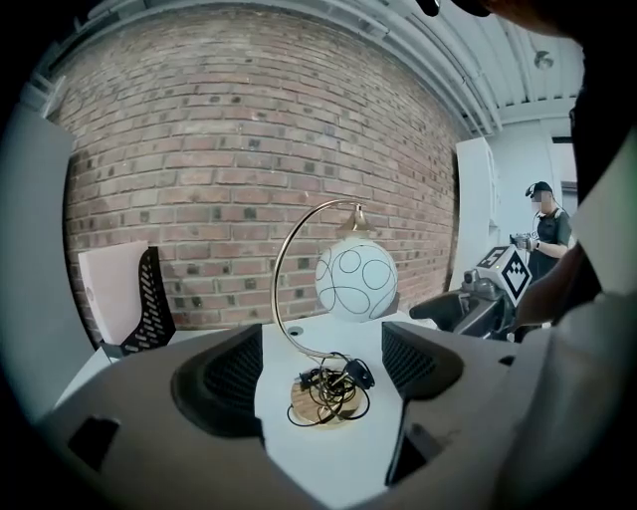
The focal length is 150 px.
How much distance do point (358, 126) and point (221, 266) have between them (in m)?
0.788

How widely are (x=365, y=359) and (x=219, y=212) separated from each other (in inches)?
24.59

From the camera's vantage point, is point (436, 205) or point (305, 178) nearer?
point (305, 178)

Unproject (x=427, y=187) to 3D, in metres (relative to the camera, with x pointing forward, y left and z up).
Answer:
(0.786, -0.677, 0.418)

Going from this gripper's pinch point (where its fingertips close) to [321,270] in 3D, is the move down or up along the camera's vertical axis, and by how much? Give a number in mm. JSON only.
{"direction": "up", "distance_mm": 30}

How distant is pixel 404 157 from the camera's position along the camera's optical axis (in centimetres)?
66.9

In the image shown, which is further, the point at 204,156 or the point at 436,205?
the point at 436,205

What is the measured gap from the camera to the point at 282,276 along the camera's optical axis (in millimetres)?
526

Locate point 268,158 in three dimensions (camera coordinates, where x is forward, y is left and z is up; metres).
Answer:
(0.435, 0.172, 0.315)

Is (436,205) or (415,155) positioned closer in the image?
(415,155)

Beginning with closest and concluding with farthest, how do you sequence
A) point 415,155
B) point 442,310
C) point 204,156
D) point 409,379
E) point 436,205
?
point 409,379 < point 442,310 < point 204,156 < point 415,155 < point 436,205

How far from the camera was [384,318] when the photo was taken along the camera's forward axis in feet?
1.896

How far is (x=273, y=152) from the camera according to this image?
17.19 inches

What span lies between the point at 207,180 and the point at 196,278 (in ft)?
1.032

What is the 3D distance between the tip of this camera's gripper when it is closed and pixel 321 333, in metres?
0.446

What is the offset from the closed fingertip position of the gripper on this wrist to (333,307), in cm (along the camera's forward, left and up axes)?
(9.0, -1.1, -2.0)

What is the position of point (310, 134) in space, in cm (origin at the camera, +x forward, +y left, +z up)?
(46.9, 3.7, 43.9)

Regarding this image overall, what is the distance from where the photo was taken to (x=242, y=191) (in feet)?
1.396

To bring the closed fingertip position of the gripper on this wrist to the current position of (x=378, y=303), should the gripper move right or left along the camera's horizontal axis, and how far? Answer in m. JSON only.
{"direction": "right", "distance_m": 0.069}

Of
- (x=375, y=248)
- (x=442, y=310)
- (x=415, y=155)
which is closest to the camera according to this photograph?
(x=375, y=248)

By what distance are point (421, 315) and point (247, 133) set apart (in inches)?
27.17

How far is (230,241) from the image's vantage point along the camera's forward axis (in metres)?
0.438

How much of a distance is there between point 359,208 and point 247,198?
0.378 meters

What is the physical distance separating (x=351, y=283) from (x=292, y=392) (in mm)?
284

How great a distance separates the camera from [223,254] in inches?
17.12

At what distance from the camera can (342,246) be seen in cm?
21.0

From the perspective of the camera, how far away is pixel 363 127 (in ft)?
1.790
